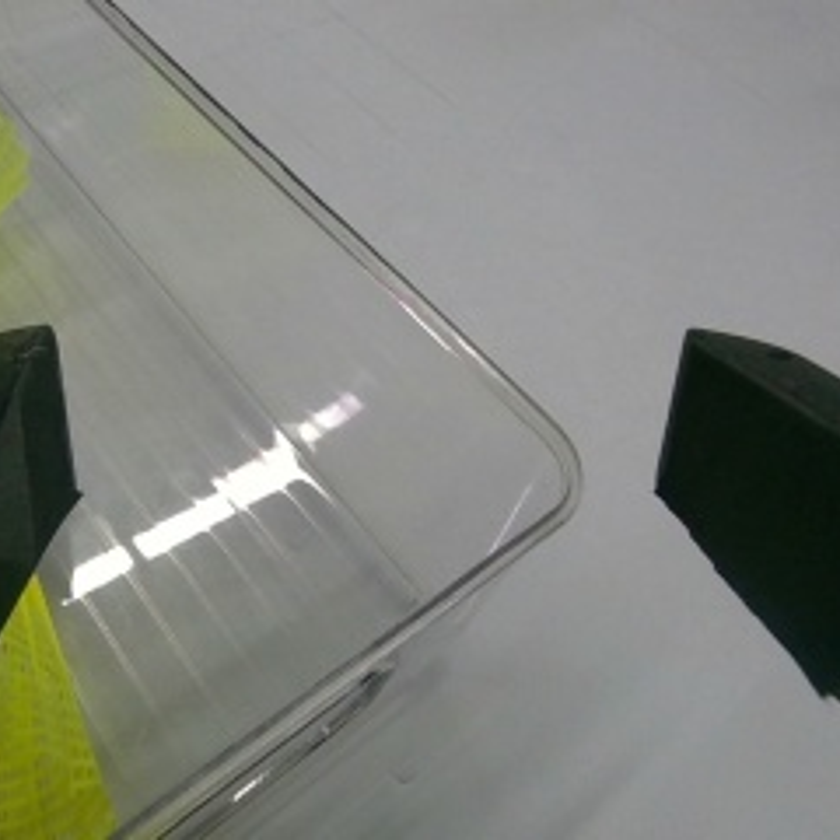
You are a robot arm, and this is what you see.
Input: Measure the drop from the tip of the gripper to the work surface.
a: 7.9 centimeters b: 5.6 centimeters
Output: a
